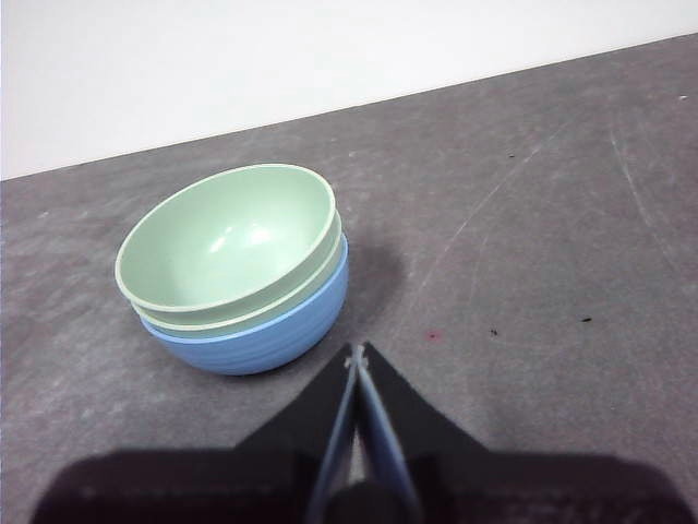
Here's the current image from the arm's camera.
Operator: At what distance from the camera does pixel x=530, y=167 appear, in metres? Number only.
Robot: 0.460
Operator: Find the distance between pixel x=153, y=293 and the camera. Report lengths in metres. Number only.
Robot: 0.317
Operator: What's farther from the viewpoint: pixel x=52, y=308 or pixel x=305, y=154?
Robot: pixel x=305, y=154
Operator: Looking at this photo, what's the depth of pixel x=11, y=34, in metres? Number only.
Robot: 0.710
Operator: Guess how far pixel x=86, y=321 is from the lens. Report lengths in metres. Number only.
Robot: 0.414
